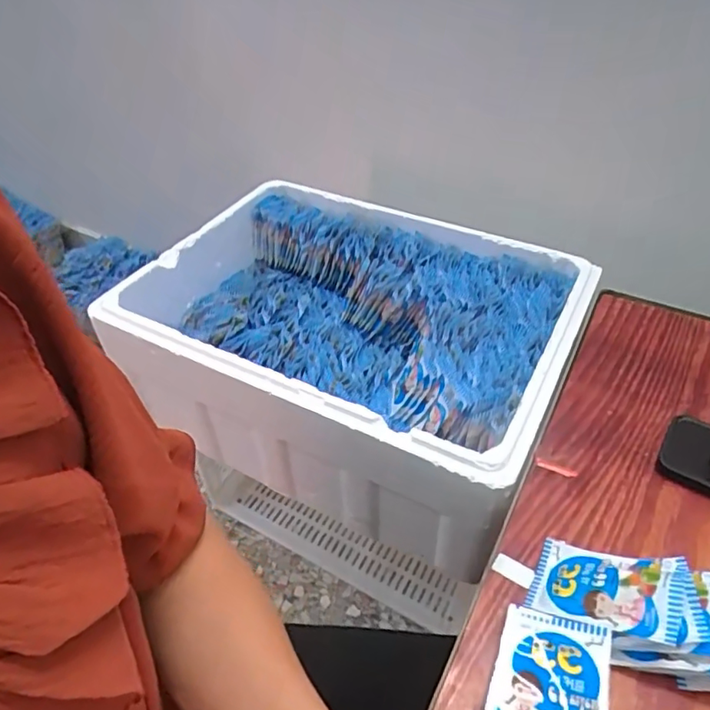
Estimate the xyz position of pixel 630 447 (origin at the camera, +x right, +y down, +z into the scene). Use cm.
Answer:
(27.6, 9.3, 54.5)

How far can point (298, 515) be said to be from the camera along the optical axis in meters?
1.198

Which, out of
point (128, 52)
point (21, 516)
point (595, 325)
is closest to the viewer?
point (21, 516)

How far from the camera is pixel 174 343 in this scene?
650 millimetres

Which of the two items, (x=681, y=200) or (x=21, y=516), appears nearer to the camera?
(x=21, y=516)

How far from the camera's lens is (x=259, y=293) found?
911 mm

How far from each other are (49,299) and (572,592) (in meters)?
0.411

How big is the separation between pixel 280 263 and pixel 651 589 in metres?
0.739

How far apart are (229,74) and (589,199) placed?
61.9 centimetres

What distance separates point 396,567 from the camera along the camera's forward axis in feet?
3.577

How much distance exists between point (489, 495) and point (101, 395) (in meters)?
0.380

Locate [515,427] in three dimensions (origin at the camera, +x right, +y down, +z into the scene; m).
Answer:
(0.159, 0.072, 0.541)

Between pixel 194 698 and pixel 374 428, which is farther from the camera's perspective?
pixel 374 428

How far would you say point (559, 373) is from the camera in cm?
61.2

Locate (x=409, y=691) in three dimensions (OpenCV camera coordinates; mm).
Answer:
(59, 368, 595)

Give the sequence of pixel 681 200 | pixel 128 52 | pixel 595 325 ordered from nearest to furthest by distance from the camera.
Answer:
pixel 681 200 < pixel 595 325 < pixel 128 52

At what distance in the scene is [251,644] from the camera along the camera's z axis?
324 mm

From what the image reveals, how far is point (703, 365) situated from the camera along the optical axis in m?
0.629

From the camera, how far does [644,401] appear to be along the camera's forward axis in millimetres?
594

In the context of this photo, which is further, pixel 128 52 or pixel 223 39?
pixel 128 52

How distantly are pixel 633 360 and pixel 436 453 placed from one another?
0.281m

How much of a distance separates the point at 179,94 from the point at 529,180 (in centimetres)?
71.4

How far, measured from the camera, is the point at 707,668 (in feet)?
1.211
